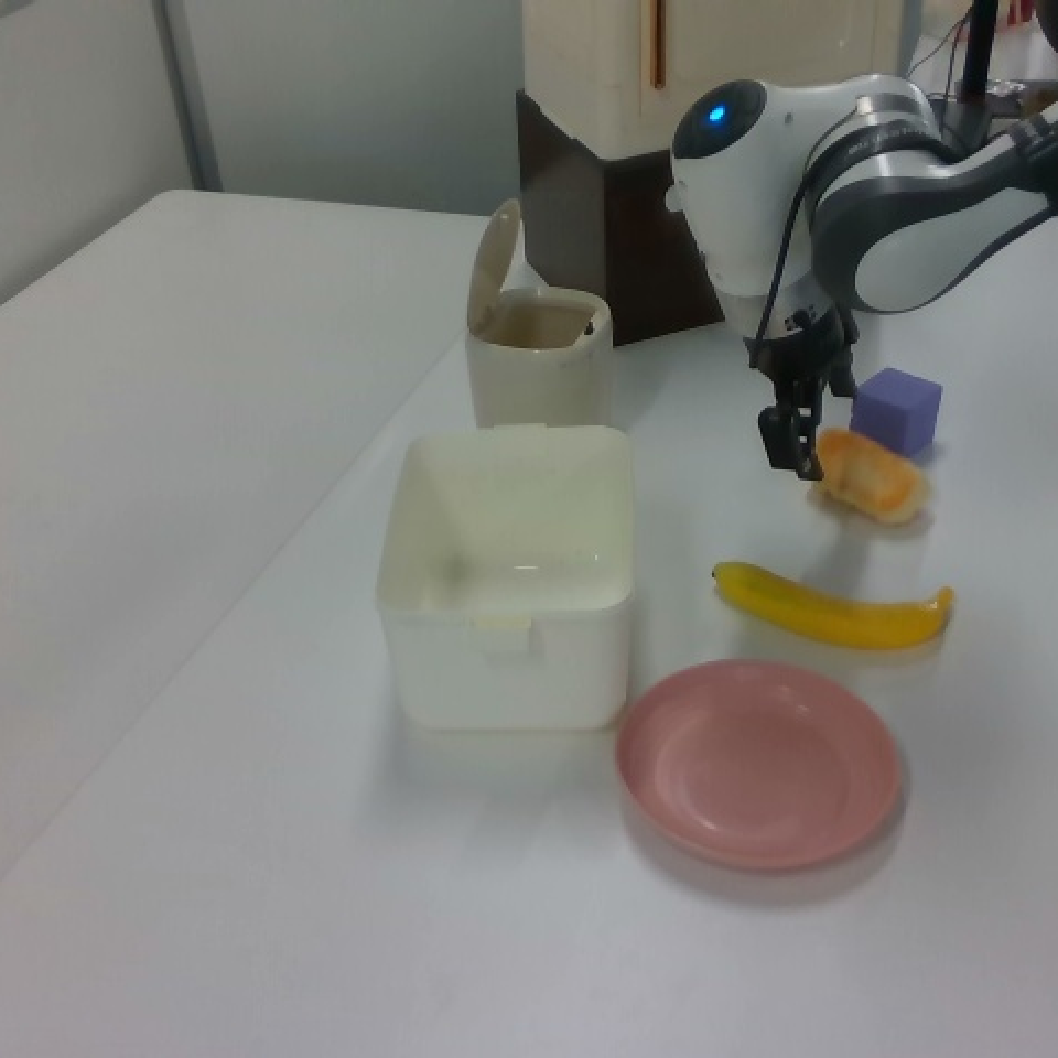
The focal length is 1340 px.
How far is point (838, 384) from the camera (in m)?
1.166
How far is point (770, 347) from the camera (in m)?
1.036
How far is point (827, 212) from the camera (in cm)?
86.9
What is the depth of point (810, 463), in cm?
111.4
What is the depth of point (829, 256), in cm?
86.8
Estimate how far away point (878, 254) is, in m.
0.844
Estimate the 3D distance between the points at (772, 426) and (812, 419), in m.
0.044
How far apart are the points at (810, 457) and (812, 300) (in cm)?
15.6
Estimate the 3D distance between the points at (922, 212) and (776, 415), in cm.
25.2
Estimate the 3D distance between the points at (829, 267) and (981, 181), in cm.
10.4
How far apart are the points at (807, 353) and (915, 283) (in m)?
0.181
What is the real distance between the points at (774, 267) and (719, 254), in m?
0.041
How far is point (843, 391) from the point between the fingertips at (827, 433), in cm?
4.3
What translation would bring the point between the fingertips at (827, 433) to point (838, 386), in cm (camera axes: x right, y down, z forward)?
1.2, -4.1, 1.2
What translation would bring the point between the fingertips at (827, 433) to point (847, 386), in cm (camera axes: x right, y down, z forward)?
1.9, -4.0, 0.6
